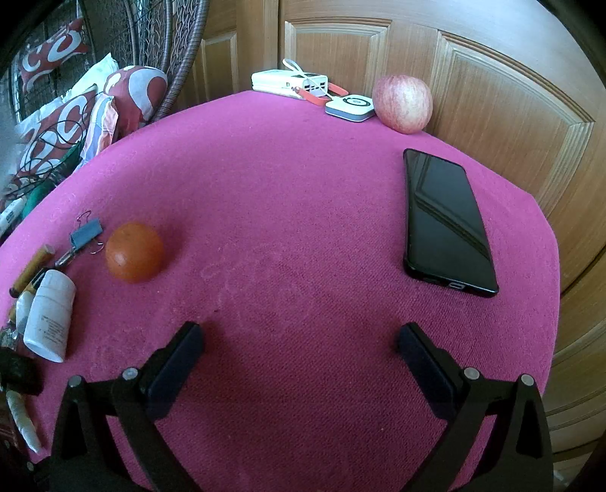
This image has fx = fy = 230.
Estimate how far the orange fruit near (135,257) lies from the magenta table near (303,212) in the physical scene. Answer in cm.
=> 12.1
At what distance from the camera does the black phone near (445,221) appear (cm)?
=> 15.6
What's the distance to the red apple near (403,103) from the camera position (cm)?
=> 22.4
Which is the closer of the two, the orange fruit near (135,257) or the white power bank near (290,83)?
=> orange fruit
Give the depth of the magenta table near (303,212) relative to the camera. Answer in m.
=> 0.171
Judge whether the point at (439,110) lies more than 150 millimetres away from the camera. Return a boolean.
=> True
